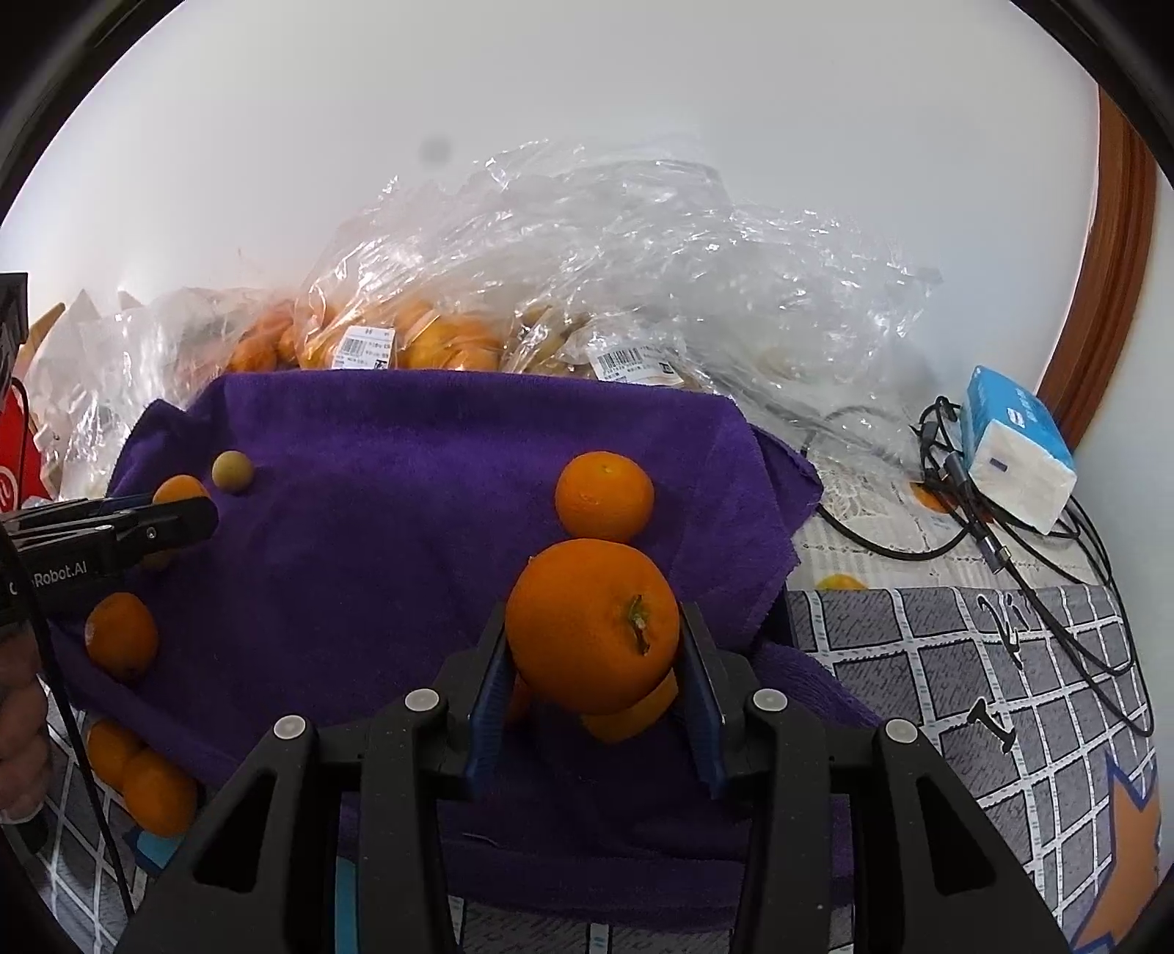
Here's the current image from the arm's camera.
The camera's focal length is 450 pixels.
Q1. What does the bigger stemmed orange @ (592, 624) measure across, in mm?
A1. about 41mm

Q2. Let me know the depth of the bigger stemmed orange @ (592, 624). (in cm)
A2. about 9.3cm

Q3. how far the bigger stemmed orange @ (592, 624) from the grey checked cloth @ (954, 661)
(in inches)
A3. about 6.7in

